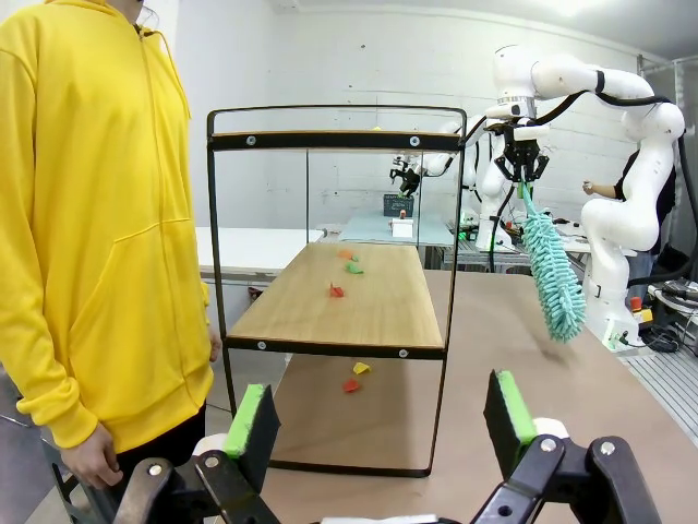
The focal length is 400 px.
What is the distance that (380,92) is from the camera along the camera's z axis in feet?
11.119

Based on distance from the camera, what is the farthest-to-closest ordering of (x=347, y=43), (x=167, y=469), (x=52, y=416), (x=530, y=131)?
(x=347, y=43) > (x=530, y=131) > (x=52, y=416) > (x=167, y=469)

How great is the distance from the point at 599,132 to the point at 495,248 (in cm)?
251.0

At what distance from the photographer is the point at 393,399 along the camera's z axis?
1.739ft

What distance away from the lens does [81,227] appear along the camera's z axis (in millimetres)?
378

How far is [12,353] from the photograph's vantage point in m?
0.300

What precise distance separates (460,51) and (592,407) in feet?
11.983

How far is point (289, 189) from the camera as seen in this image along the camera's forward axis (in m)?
3.611

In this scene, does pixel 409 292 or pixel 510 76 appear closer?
pixel 409 292

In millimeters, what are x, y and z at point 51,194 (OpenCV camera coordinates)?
(-325, -80, 340)

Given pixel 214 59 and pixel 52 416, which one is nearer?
pixel 52 416

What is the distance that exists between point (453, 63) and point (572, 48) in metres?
1.349

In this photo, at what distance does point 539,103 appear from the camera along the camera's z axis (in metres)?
3.310

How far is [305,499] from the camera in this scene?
349 millimetres

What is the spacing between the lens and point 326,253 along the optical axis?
64.1 centimetres

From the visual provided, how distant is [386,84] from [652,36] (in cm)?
278.5

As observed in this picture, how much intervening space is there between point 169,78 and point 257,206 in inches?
108.58

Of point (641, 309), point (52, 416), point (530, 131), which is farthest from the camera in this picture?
point (641, 309)

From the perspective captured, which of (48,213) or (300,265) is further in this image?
(300,265)

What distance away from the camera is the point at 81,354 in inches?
15.76

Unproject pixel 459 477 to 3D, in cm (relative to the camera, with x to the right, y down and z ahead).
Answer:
(12.0, 22.7, 37.7)

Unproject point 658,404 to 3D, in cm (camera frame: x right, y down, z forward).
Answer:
(48.1, 21.2, 45.5)

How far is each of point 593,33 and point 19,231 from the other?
452.4 centimetres
